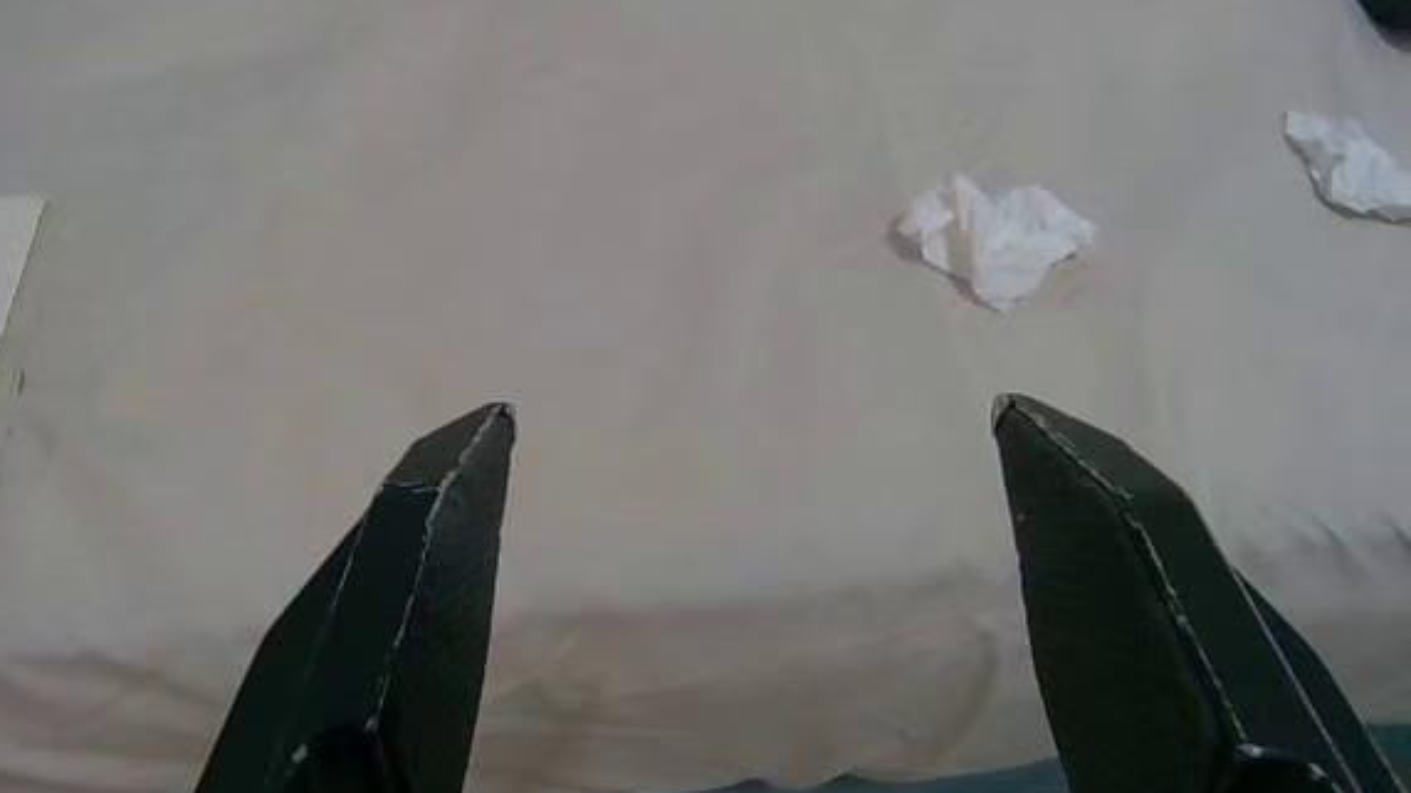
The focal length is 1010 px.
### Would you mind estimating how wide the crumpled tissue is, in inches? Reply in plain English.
A grasp on the crumpled tissue requires a jaw opening of about 2.2 in.

